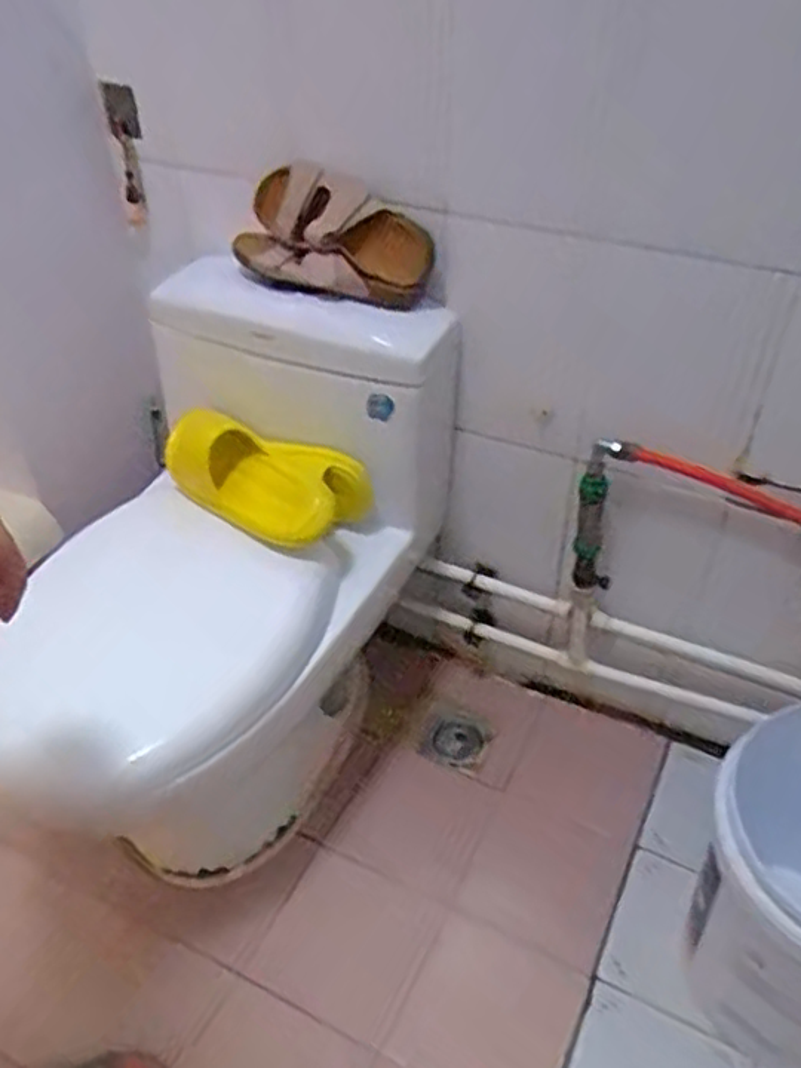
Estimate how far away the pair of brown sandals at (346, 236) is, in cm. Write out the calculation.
Opposite edges: (252, 205), (432, 273)
Physical size ~ 22.5 cm
Size in the image = sqrt((432 - 252)**2 + (273 - 205)**2) = 192 px
Focal length ~ 850 px
Distance from the camera = focal length * physical size / size in the image = 850 * 22.5 / 192 = 99.6 cm
